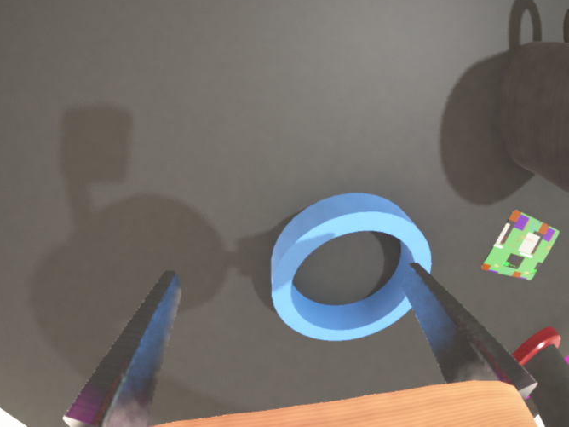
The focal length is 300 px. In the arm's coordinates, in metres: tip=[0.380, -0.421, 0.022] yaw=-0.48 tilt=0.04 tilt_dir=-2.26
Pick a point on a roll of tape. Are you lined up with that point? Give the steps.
Roll of tape: at (325, 227)
Spot straight below the gripper: (285, 202)
Offset right in the image ≈ 0.019 m
Offset up in the image ≈ -0.004 m
Image right, in the arm's axes = (cos(yaw), sin(yaw)) = (cos(-0.48), sin(-0.48)) = (0.887, -0.462)
Image up, in the arm's axes = (-sin(yaw), cos(yaw)) = (0.462, 0.887)
Move = offset right × image right + offset up × image up = 0.019 × (0.887, -0.462) + (-0.004) × (0.462, 0.887) = (0.015, -0.012) m
New position = tip + move = (0.380, -0.421) + (0.015, -0.012) = (0.395, -0.433) m
Distance to move = √(0.015² + (-0.012)²) = 0.019 m
Lined up (within 0.02 m)? 0.019 < 0.02, so yes
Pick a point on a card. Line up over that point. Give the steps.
Card: at (520, 246)
Spot straight below the gripper: (285, 202)
Offset right in the image ≈ 0.198 m
Offset up in the image ≈ -0.045 m
Image right, in the arm's axes = (cos(yaw), sin(yaw)) = (cos(-0.48), sin(-0.48)) = (0.887, -0.462)
Image up, in the arm's axes = (-sin(yaw), cos(yaw)) = (0.462, 0.887)
Move = offset right × image right + offset up × image up = 0.198 × (0.887, -0.462) + (-0.045) × (0.462, 0.887) = (0.155, -0.131) m
New position = tip + move = (0.380, -0.421) + (0.155, -0.131) = (0.535, -0.552) m
Distance to move = √(0.155² + (-0.131)²) = 0.203 m
Already lined up (within 0.02 m)? 0.203 ≥ 0.02, so no
